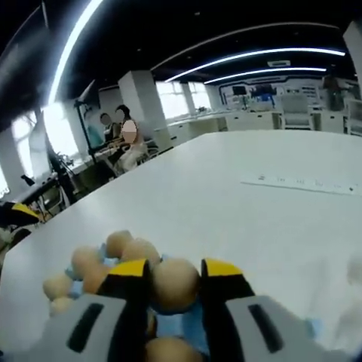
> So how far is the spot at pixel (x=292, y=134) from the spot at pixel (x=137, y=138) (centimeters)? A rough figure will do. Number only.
181
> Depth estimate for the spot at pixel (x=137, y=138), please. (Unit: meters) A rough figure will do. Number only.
1.98
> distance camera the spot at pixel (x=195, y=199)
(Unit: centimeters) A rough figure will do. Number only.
29
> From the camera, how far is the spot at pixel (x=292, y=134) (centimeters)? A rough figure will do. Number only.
56
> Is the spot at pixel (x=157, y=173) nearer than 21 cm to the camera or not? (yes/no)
No.
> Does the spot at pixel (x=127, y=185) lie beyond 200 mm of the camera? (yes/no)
Yes.
